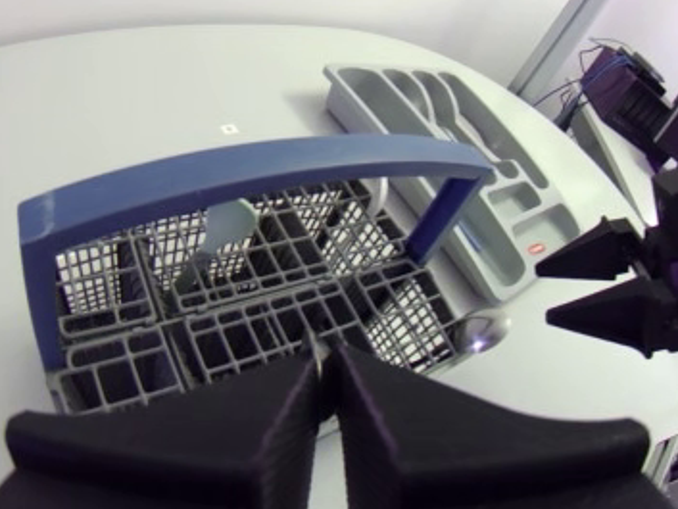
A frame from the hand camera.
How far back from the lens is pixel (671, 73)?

approximately 162.4 cm

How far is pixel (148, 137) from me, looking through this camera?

approximately 41.3 cm

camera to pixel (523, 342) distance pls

approximately 44.0 cm

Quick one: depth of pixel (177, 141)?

approximately 42.5 cm

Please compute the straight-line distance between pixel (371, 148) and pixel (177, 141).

approximately 33.5 cm

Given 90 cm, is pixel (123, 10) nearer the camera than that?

yes

